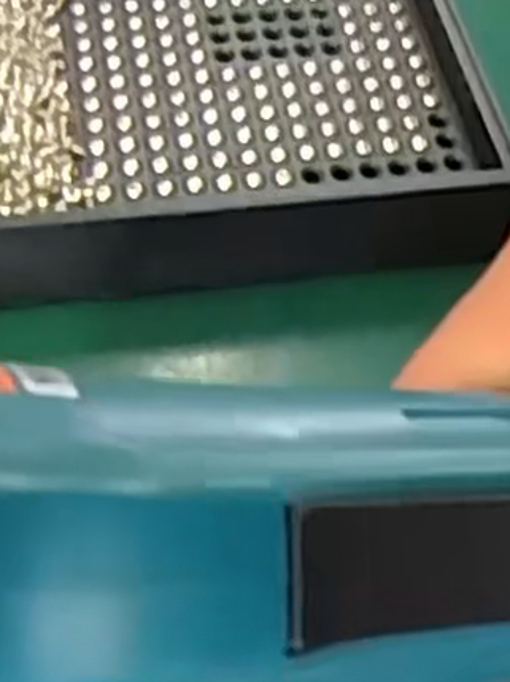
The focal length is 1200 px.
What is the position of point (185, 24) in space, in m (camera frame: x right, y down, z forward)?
(-0.015, -0.069, 0.256)

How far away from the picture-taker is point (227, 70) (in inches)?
9.84

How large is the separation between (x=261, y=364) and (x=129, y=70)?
67 millimetres

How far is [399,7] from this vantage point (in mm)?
265

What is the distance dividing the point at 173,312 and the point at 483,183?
0.211 feet

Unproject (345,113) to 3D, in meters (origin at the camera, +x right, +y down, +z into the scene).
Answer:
(0.019, -0.047, 0.245)

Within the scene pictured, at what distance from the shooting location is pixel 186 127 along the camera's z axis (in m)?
0.24

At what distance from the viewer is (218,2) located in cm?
26.1

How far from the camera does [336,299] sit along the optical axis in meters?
0.24

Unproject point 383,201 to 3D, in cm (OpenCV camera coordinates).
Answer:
(2.4, -2.6, 22.2)

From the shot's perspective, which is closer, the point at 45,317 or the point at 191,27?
the point at 45,317

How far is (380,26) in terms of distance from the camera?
0.857ft

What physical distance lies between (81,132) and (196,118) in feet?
0.08

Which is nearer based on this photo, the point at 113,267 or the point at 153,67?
the point at 113,267

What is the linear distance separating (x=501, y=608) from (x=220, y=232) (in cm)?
11.7

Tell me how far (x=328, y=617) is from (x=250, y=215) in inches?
4.85

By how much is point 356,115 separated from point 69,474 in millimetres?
162

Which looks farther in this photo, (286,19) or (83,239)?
(286,19)

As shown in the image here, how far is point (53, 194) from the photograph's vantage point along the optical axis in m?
0.23

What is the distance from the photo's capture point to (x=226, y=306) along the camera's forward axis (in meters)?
0.24

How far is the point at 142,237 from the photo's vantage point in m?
0.22
